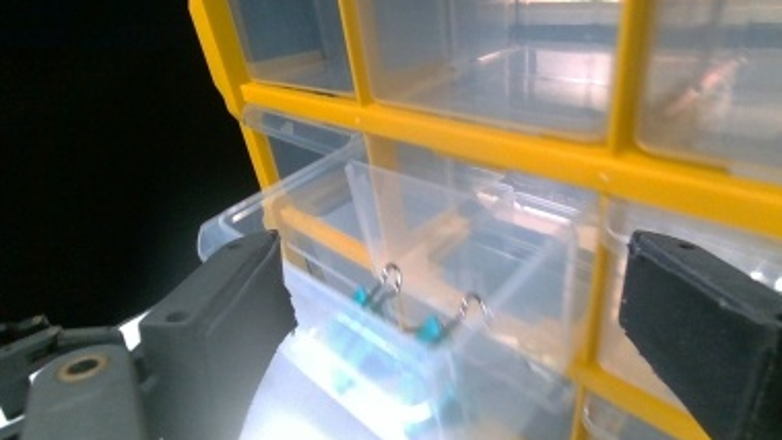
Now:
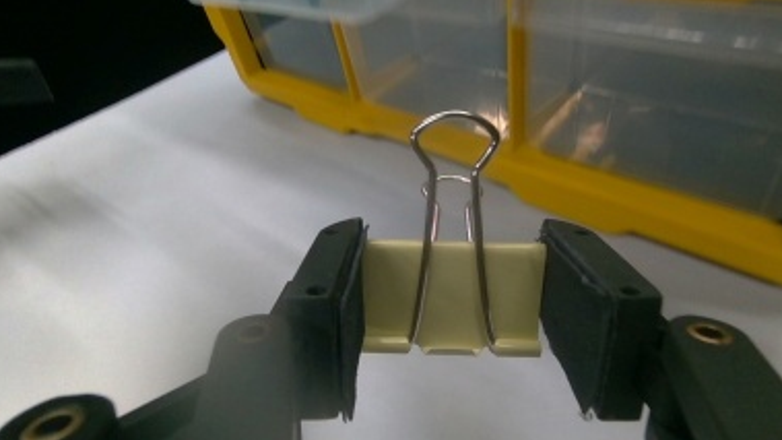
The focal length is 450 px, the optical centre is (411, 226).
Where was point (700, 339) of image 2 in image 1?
on the gripper
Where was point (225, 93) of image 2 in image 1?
hidden
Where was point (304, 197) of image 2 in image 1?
out of view
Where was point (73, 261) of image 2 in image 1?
out of view
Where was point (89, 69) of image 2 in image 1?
[136, 197]
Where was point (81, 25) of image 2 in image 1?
[136, 160]
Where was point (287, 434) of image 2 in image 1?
on the gripper
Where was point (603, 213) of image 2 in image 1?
out of view
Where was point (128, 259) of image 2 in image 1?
out of view
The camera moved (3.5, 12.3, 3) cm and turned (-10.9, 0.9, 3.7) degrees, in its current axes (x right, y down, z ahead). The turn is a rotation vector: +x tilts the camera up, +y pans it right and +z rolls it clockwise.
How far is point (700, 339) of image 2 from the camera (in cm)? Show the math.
Match in image 1: it moves with the camera, so can't triangulate
Depth by eye ≈ 6.2 cm
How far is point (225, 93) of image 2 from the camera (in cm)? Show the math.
Match in image 1: hidden, so can't triangulate
Depth by eye ≈ 40.4 cm
